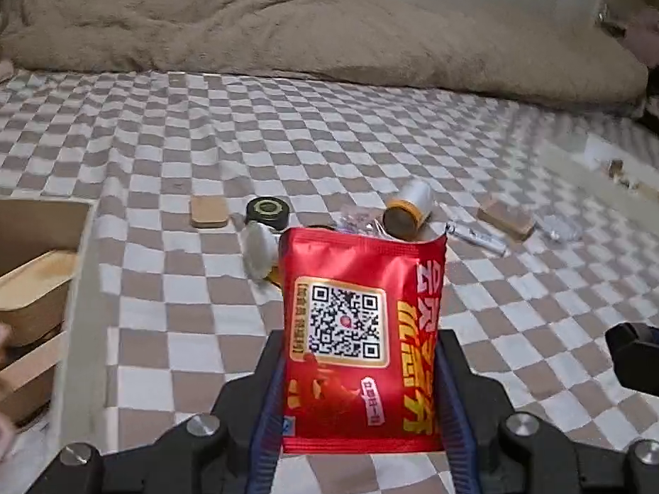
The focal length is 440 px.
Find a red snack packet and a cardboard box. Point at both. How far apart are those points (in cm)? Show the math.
Red snack packet: at (360, 298), depth ≈ 11.6 cm
Cardboard box: at (644, 211), depth ≈ 65.1 cm
Offset across the image ≈ 50.8 cm
Depth offset = 65.1 − 11.6 = 53.5 cm
Total distance = √(offset across the image² + depth offset²) = √(50.8² + 53.5²) = 73.8 cm
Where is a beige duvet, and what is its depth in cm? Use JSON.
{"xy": [128, 6], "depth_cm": 74.7}
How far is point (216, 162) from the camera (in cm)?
56.3
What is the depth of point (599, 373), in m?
0.356
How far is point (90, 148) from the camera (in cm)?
51.0
